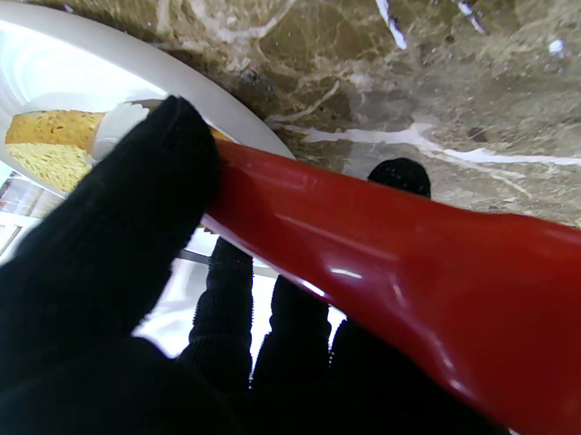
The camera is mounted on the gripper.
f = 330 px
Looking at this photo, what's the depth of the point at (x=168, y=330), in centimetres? roughly 57.4cm
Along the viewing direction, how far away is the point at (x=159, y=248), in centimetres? roughly 6.7cm
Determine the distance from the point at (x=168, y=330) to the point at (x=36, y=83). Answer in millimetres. roughly 488mm
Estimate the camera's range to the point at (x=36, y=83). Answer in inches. roughly 7.1in
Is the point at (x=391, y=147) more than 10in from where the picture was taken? no
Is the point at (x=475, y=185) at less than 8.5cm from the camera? no
